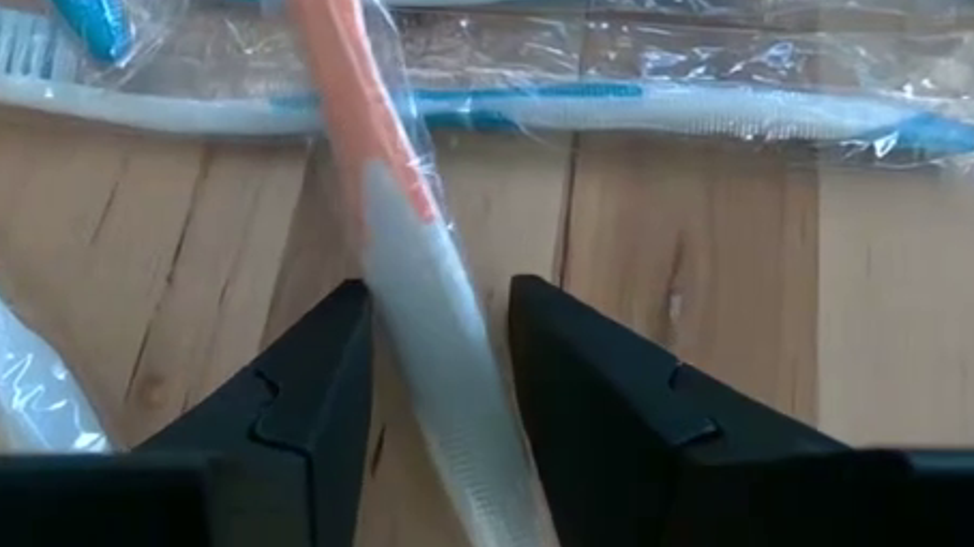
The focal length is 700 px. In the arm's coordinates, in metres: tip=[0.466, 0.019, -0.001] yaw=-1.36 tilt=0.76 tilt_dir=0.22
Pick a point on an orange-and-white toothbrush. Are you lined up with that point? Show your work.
Orange-and-white toothbrush: at (410, 258)
Going straight down, the gripper lands at: (452, 300)
Offset right in the picture: about -0.007 m
Offset up in the picture: about 0.002 m
Picture right, in the arm's axes = (cos(yaw), sin(yaw)) = (cos(-1.36), sin(-1.36)) = (0.209, -0.978)
Picture up, in the arm's axes = (-sin(yaw), cos(yaw)) = (0.978, 0.209)
Move = offset right * picture right + offset up * picture up = -0.007 * (0.209, -0.978) + 0.002 * (0.978, 0.209) = (0.000, 0.007) m
Goal = tip + move = (0.466, 0.019) + (0.000, 0.007) = (0.466, 0.026) m
Length of the move = sqrt(0.000^2 + 0.007^2) = 0.007 m
Lined up (within 0.02 m)? 0.007 < 0.02, so yes
